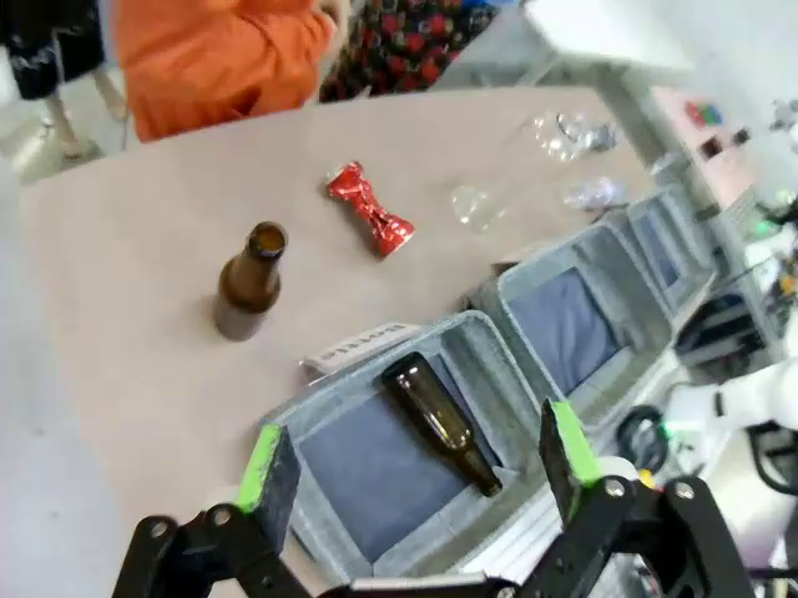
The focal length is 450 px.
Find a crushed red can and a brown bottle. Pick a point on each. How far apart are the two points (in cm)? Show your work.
Crushed red can: pixel (347, 186), depth ≈ 52.6 cm
Brown bottle: pixel (412, 379), depth ≈ 47.0 cm
Offset across the image ≈ 23.3 cm
Depth offset = 52.6 - 47.0 = 5.6 cm
Total distance = √(offset across the image² + depth offset²) = √(23.3² + 5.6²) = 24.0 cm
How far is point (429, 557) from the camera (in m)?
0.448
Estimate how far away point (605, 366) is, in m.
0.650
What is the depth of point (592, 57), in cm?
113.9
